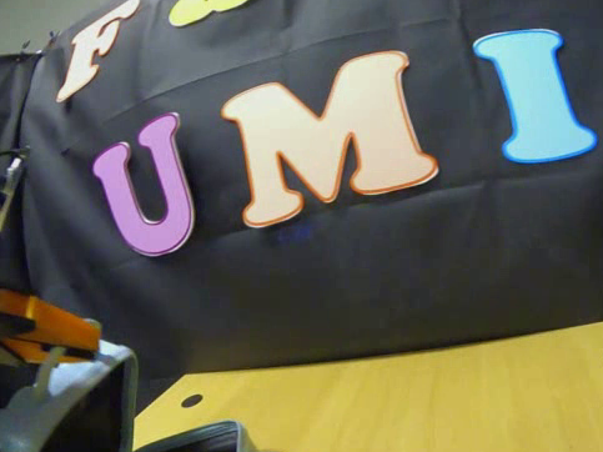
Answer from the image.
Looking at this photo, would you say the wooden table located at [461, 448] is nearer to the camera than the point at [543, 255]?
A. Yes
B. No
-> A
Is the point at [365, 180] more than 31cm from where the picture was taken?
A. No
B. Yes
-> B
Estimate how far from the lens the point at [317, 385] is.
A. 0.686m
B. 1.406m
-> A
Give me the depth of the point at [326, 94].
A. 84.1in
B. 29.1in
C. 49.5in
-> B
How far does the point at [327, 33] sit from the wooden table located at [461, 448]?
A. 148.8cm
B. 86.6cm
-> B
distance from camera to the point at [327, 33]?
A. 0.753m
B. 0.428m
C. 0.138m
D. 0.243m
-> A
